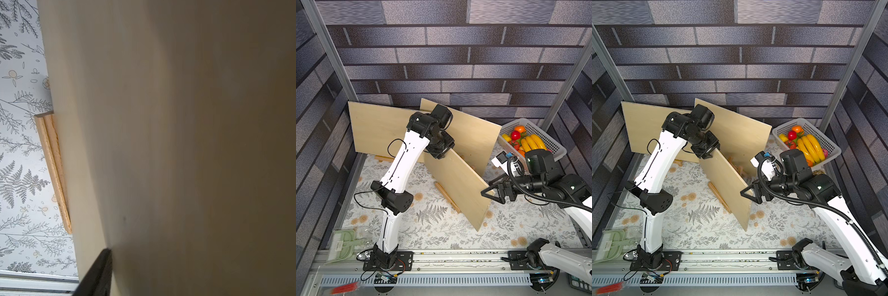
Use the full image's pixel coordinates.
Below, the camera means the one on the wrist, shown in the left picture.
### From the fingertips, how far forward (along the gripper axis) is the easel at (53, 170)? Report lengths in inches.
around 6.7 in

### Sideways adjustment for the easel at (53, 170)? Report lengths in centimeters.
left: 14.1 cm

